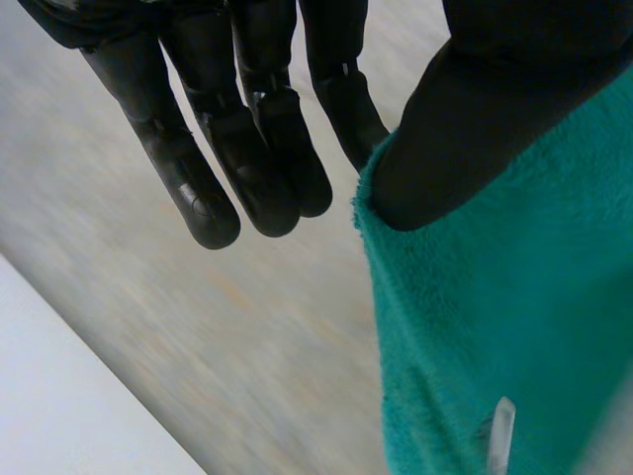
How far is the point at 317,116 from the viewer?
67.1cm

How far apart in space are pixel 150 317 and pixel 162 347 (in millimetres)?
57

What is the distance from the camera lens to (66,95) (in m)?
0.810

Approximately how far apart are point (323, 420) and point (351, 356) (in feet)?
0.314

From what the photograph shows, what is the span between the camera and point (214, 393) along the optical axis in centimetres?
59.1

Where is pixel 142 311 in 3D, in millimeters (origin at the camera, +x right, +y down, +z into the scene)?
(-295, 119, 654)

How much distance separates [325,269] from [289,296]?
70 millimetres

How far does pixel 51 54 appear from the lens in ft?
2.796

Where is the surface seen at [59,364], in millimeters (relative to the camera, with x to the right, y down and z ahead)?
(-424, 204, 634)

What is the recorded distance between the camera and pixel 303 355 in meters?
0.574

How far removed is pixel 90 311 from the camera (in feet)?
2.221

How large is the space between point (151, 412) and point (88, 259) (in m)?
0.298

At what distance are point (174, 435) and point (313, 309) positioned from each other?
0.287 m

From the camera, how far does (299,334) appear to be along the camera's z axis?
1.913 feet

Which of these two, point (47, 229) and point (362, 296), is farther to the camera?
point (47, 229)

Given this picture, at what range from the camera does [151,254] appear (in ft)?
2.217

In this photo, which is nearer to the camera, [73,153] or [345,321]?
[345,321]

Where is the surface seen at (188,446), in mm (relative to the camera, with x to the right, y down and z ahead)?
(-194, 309, 578)

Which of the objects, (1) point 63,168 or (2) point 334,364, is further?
(1) point 63,168

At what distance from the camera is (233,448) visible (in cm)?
56.4

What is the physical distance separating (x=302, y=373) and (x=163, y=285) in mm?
280
